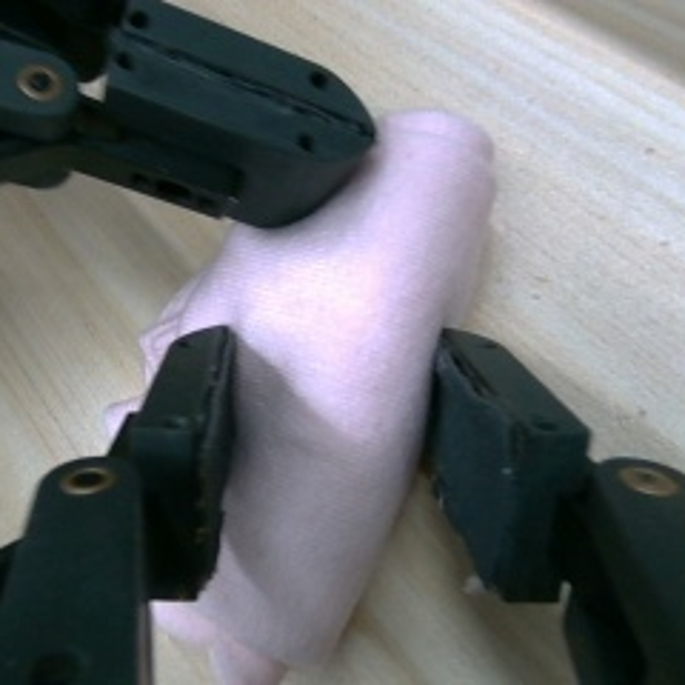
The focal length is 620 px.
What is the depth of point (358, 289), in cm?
8.4
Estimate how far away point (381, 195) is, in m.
0.085
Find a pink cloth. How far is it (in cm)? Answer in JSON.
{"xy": [335, 292], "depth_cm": 8.5}
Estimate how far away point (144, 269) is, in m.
0.140
